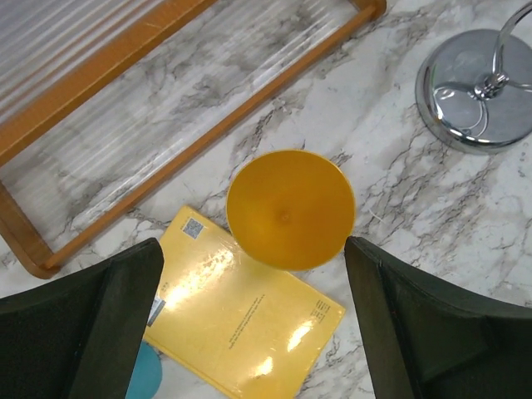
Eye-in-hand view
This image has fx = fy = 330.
closest to claw, the yellow cup or the yellow book	yellow cup
